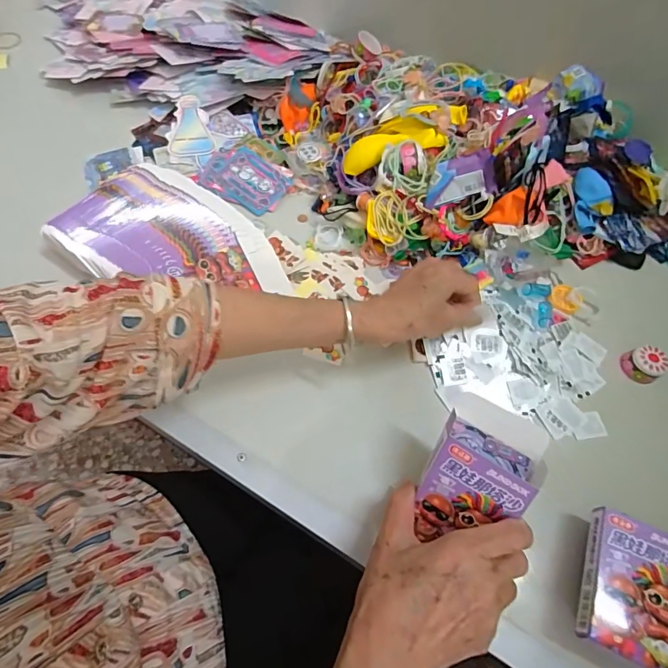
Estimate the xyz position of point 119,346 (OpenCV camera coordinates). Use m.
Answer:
(-0.140, 0.008, 0.277)

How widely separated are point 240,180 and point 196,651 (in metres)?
0.472

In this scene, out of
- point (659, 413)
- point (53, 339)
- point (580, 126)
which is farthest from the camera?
point (580, 126)

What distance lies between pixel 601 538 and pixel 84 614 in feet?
1.174

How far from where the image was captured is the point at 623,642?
285mm

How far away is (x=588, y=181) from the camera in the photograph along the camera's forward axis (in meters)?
0.490

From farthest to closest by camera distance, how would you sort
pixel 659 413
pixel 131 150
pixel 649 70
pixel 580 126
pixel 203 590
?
pixel 649 70 → pixel 131 150 → pixel 580 126 → pixel 659 413 → pixel 203 590

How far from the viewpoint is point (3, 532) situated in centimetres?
25.4

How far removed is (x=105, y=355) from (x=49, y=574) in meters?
0.140

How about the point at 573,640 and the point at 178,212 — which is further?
the point at 178,212

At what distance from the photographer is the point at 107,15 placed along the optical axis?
0.653 metres

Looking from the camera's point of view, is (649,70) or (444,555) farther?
(649,70)

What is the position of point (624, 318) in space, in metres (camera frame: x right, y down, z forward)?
(0.314, -0.018, 0.462)

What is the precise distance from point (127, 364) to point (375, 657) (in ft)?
0.763

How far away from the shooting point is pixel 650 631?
28.6cm

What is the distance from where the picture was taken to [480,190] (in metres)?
0.446

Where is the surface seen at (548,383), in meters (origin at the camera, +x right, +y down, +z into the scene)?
(0.205, 0.047, 0.409)

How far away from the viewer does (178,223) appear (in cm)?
43.3

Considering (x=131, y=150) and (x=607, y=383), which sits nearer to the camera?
(x=607, y=383)

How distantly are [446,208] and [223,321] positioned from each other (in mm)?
280

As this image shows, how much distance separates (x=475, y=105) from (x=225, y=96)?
1.038 feet

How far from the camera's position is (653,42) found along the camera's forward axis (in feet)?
1.879

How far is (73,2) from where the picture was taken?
680mm
